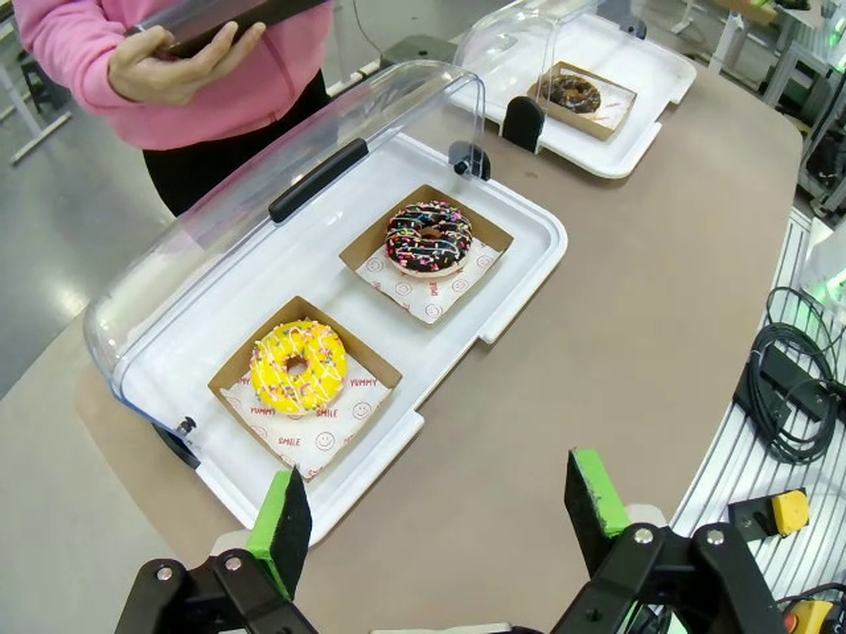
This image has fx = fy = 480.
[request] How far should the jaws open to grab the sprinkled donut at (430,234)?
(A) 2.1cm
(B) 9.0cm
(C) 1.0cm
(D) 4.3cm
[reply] B
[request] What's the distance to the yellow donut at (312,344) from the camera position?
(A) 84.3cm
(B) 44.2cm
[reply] B
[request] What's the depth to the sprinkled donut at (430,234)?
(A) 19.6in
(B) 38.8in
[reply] A
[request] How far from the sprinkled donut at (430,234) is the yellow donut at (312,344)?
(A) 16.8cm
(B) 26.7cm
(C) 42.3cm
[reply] A
